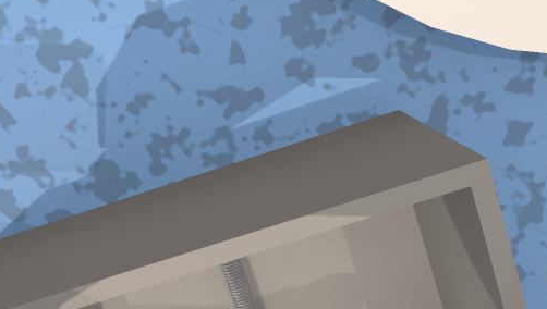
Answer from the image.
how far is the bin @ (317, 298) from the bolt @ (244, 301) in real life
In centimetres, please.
2.3
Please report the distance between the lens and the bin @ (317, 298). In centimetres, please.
19.5
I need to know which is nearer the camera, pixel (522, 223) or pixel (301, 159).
pixel (301, 159)
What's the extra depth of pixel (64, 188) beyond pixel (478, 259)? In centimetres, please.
5.0
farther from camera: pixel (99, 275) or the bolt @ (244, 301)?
bolt @ (244, 301)
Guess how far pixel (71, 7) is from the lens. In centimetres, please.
17.6
